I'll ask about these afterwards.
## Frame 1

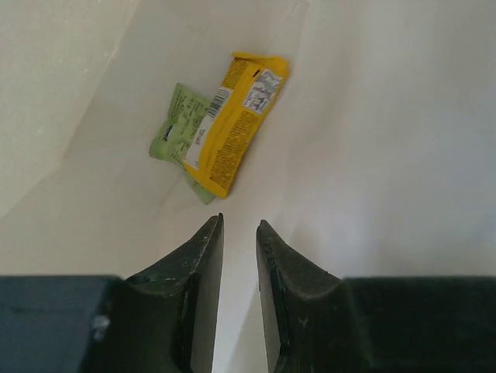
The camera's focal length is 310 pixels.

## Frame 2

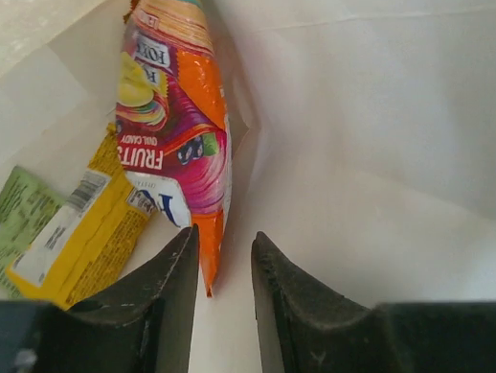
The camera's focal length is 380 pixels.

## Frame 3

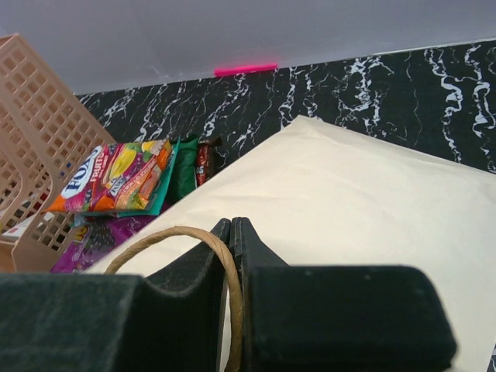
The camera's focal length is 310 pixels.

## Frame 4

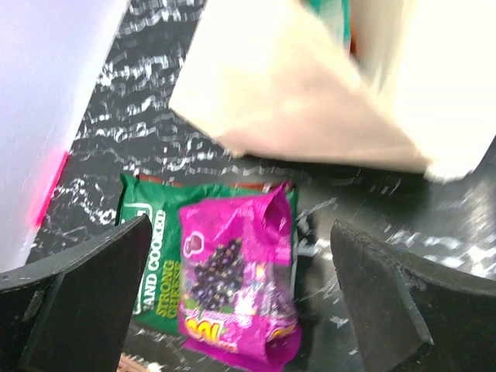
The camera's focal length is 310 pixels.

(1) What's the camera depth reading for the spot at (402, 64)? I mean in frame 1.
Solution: Its depth is about 20.4 cm.
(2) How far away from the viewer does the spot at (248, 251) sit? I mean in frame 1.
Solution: 25.5 cm.
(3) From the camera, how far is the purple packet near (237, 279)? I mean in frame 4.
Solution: The depth is 30.0 cm.
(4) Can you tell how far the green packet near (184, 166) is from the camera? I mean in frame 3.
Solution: The camera is 46.6 cm from the green packet near (184, 166).
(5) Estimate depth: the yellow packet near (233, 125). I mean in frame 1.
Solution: Estimated at 27.8 cm.
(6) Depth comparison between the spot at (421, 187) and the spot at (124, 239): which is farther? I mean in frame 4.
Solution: The spot at (421, 187), by depth.
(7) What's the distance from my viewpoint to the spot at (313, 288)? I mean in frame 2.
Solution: Its depth is about 9.0 cm.
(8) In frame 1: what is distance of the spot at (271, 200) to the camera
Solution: The spot at (271, 200) sits about 25.1 cm away.
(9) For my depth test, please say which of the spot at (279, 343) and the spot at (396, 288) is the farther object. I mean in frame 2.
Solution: That would be the spot at (396, 288).
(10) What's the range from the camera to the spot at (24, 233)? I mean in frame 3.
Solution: It's roughly 46.5 cm from the lens.
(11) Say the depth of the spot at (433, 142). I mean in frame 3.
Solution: 44.8 cm, roughly.
